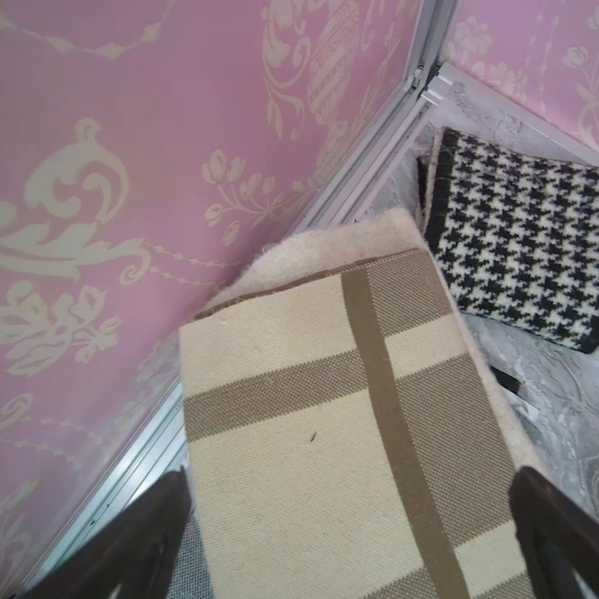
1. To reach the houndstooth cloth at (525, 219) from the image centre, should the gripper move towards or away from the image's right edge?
Towards.
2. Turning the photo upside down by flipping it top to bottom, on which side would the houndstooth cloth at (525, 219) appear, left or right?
Right.
